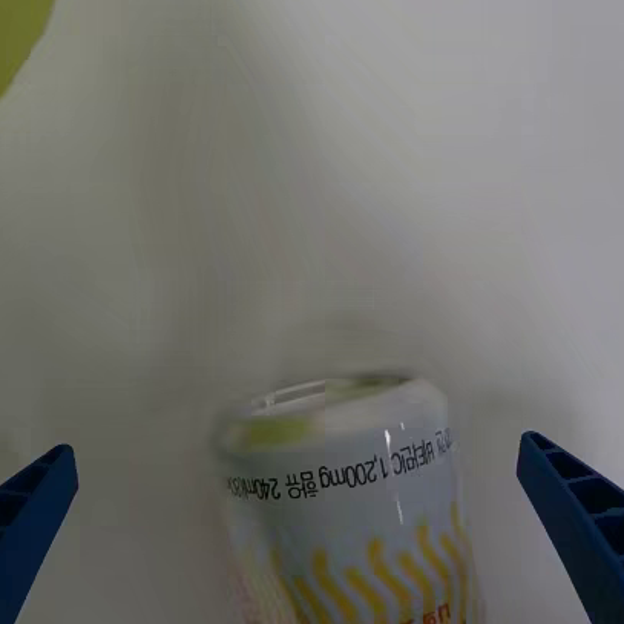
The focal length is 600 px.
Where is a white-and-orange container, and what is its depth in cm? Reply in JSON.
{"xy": [354, 555], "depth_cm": 10.5}
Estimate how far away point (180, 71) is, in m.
0.165
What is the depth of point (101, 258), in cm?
16.2
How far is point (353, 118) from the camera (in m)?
0.164
